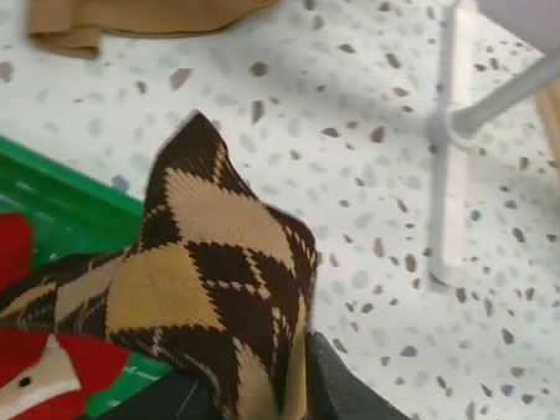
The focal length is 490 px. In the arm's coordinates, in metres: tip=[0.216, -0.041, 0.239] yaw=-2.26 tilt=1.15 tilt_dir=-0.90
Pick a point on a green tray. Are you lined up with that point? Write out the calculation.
Green tray: pixel (77, 214)
Going straight down, the gripper lands at: (269, 341)
Offset right in the picture ≈ -0.057 m
Offset up in the picture ≈ 0.105 m
Picture right, in the arm's axes = (cos(yaw), sin(yaw)) = (cos(-2.26), sin(-2.26)) = (-0.636, -0.772)
Picture up, in the arm's axes = (-sin(yaw), cos(yaw)) = (0.772, -0.636)
Move = offset right · picture right + offset up · picture up = -0.057 · (-0.636, -0.772) + 0.105 · (0.772, -0.636) = (0.117, -0.023) m
Goal = tip + move = (0.216, -0.041) + (0.117, -0.023) = (0.333, -0.064) m
Distance to move = √(0.117² + (-0.023)²) = 0.119 m
Lined up (within 0.02 m)? 0.119 ≥ 0.02, so no
